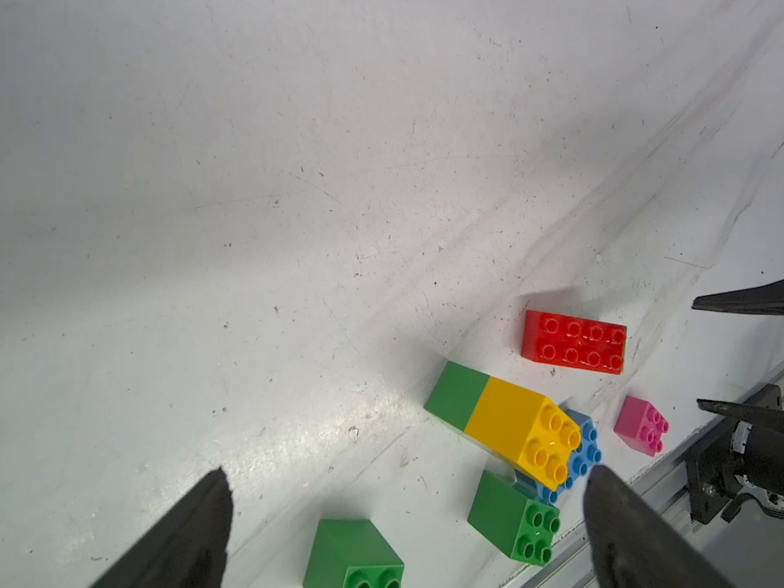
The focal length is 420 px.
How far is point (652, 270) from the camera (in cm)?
37.0
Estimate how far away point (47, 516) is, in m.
0.163
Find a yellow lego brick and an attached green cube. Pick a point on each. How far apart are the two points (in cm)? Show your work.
Yellow lego brick: pixel (521, 426), depth: about 19.2 cm
Attached green cube: pixel (356, 567), depth: about 18.7 cm
Offset in the image plane: about 9.5 cm
Depth offset = 19.2 - 18.7 = 0.5 cm
Straight-line distance = sqrt(offset in the image plane^2 + depth offset^2) = sqrt(9.5^2 + 0.5^2) = 9.5 cm
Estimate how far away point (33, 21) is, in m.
0.161
